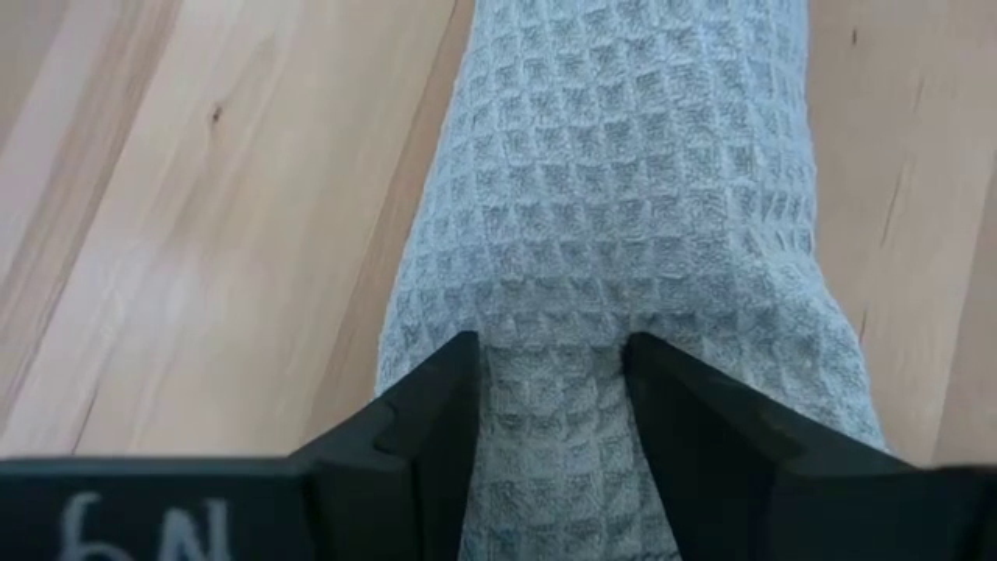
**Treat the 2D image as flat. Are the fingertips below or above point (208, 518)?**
above

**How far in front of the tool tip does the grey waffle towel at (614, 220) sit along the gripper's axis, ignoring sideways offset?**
11 millimetres

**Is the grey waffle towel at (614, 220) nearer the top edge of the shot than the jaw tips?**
yes

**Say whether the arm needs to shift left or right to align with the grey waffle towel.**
right

